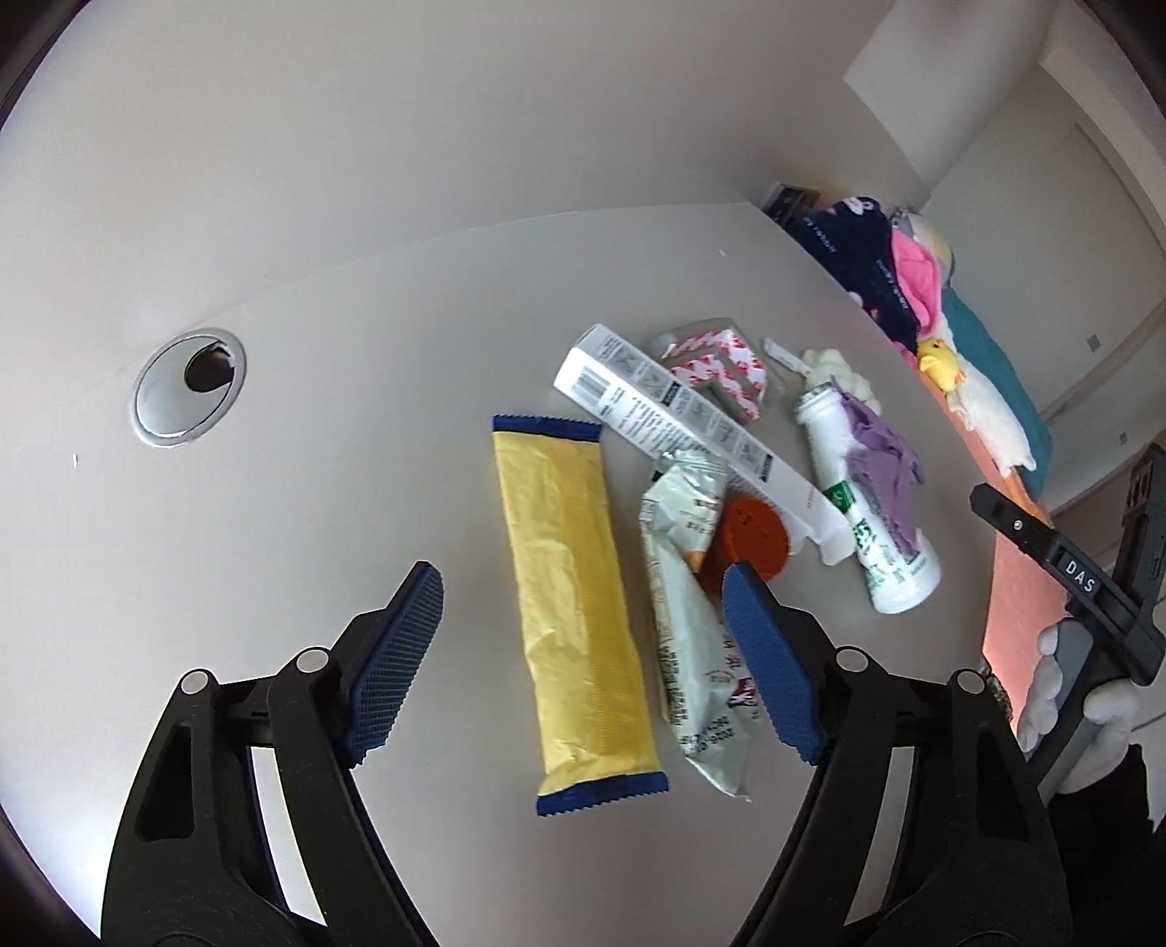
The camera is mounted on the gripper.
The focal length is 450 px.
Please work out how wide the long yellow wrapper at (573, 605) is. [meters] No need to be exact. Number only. 0.04
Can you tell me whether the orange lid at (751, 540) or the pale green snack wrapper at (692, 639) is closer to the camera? pale green snack wrapper
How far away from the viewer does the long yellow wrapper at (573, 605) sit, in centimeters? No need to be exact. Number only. 14
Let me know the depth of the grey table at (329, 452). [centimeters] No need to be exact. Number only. 16
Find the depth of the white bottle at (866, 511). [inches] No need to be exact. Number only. 8
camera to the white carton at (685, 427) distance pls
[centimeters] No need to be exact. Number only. 19
